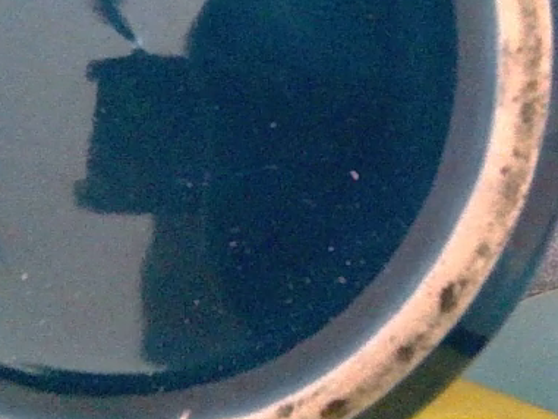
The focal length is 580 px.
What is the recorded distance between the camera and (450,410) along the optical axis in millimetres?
73

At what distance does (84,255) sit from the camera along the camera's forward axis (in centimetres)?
5.9

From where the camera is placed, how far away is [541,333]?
0.443 feet

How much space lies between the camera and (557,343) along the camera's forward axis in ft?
0.442

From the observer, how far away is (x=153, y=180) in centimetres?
6.0
